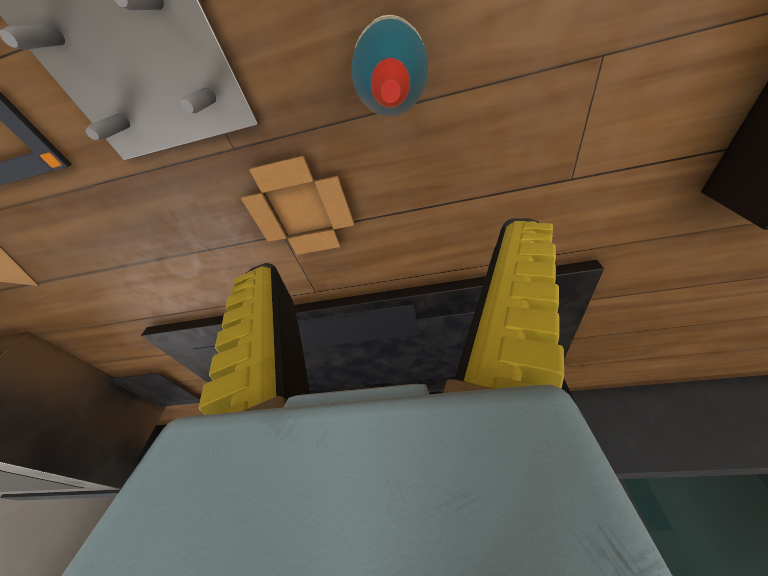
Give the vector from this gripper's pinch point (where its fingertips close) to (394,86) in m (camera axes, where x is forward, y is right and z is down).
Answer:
(0.030, 0.005, -0.112)

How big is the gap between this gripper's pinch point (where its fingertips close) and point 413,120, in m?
0.287

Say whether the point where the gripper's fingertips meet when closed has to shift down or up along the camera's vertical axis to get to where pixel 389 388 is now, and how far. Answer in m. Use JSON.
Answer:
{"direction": "down", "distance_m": 0.031}

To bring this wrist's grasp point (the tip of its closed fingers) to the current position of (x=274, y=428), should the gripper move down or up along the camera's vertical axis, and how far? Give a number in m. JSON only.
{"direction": "down", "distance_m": 0.036}

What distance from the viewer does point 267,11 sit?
0.916ft

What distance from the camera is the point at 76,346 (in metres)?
0.713

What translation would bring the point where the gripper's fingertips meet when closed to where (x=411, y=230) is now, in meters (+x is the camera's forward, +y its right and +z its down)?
(0.319, 0.044, -0.084)

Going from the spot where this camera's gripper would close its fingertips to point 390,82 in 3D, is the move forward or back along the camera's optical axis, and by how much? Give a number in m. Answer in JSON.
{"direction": "forward", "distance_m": 0.028}

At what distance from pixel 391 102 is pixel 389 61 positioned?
1.03 inches

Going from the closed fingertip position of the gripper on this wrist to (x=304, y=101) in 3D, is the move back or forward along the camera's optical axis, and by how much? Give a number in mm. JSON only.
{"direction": "forward", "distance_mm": 193}

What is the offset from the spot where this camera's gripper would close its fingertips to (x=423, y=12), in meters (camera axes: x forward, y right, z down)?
(0.139, 0.038, -0.264)

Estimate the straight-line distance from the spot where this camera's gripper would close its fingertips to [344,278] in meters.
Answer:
0.405

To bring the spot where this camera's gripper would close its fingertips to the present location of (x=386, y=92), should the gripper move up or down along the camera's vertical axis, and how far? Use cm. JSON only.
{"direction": "up", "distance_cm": 11.0}

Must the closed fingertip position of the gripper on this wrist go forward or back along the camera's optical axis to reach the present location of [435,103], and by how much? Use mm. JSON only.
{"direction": "forward", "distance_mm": 193}

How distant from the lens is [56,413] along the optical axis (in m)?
0.693

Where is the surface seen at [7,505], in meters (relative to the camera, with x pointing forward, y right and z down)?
(1.784, -2.394, 1.383)

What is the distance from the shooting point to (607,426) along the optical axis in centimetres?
78.6

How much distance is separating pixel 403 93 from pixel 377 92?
0.056ft

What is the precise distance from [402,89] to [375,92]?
1.8 centimetres

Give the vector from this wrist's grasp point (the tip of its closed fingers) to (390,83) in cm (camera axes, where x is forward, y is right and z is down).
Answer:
(2.9, 0.3, -11.3)
